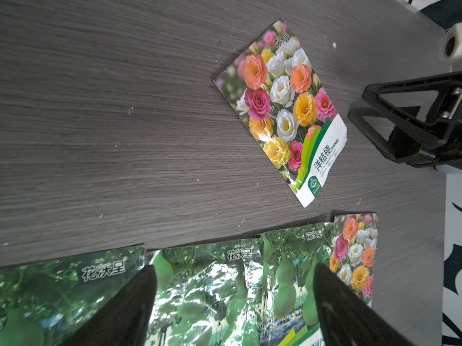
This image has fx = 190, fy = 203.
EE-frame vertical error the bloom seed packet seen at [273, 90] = 63 millimetres up
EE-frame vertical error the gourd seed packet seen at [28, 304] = 41 millimetres down
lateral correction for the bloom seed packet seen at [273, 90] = right
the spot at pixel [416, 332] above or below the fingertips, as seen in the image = below
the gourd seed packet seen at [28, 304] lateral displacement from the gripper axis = 129 millimetres to the left
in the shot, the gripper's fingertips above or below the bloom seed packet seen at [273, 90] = below
